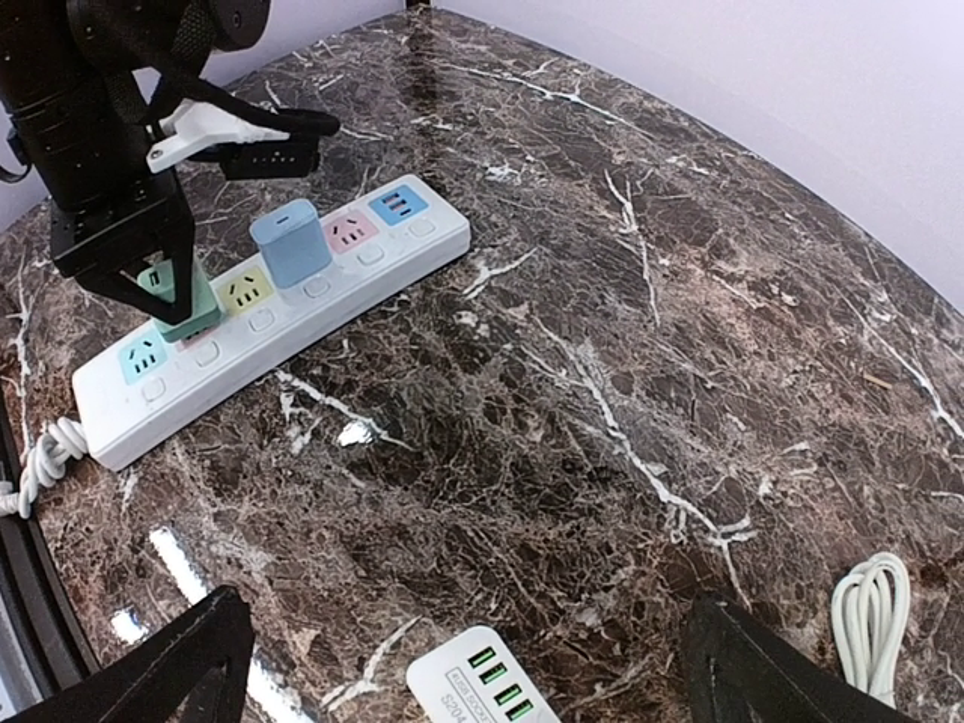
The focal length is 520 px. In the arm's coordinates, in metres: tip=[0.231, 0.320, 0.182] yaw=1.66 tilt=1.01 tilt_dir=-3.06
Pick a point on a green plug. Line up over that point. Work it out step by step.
Green plug: at (155, 279)
Going straight down, the gripper lands at: (467, 641)
Error right in the picture ≈ -0.188 m
Error up in the picture ≈ 0.179 m
Picture right, in the arm's axes = (cos(yaw), sin(yaw)) = (cos(1.66), sin(1.66)) = (-0.089, 0.996)
Picture up, in the arm's axes = (-sin(yaw), cos(yaw)) = (-0.996, -0.089)
Move = error right * picture right + error up * picture up = -0.188 * (-0.089, 0.996) + 0.179 * (-0.996, -0.089) = (-0.162, -0.203) m
Goal = tip + move = (0.231, 0.320) + (-0.162, -0.203) = (0.069, 0.117) m
Distance to move = sqrt((-0.162)^2 + (-0.203)^2) = 0.260 m
Lined up to begin with (within 0.02 m)? 0.260 >= 0.02, so no
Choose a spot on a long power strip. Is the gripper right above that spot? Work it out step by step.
Long power strip: at (145, 387)
Going straight down, the gripper lands at: (467, 641)
Error right in the picture ≈ -0.205 m
Error up in the picture ≈ 0.132 m
Picture right, in the arm's axes = (cos(yaw), sin(yaw)) = (cos(1.66), sin(1.66)) = (-0.089, 0.996)
Picture up, in the arm's axes = (-sin(yaw), cos(yaw)) = (-0.996, -0.089)
Move = error right * picture right + error up * picture up = -0.205 * (-0.089, 0.996) + 0.132 * (-0.996, -0.089) = (-0.113, -0.216) m
Goal = tip + move = (0.231, 0.320) + (-0.113, -0.216) = (0.118, 0.104) m
Distance to move = sqrt((-0.113)^2 + (-0.216)^2) = 0.244 m
Lined up (within 0.02 m)? 0.244 >= 0.02, so no
